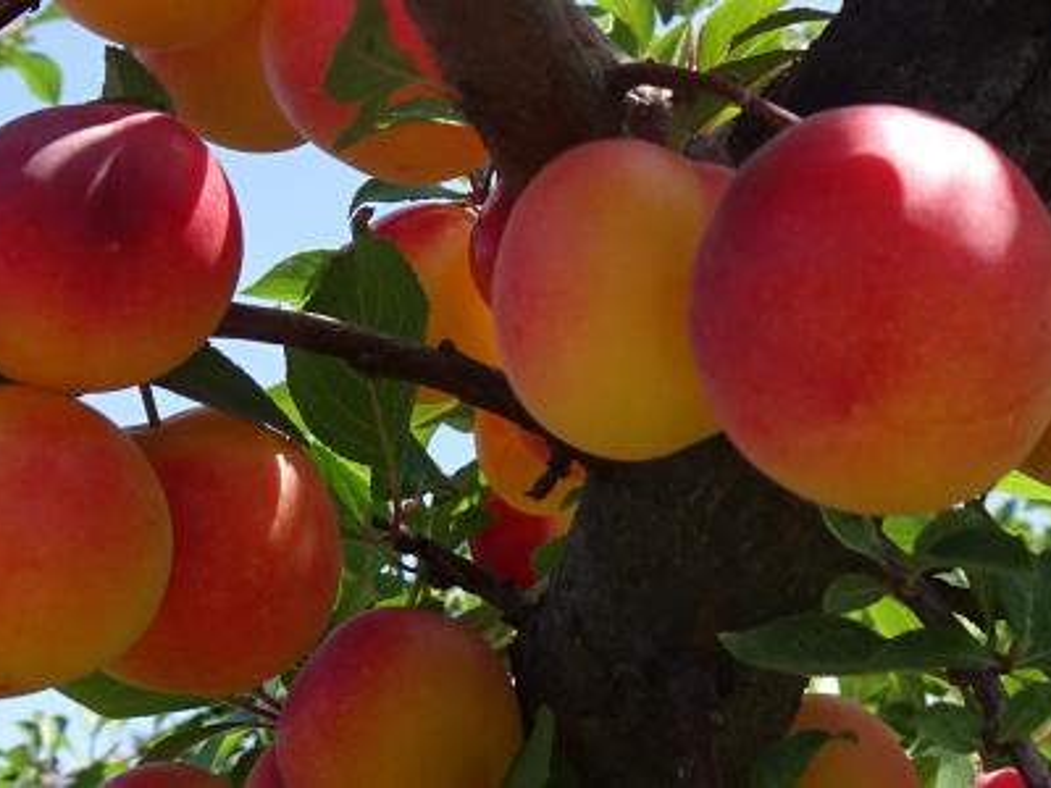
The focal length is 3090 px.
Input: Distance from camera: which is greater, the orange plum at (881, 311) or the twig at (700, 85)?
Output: the twig
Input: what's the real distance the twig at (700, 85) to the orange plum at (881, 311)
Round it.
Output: about 7 cm
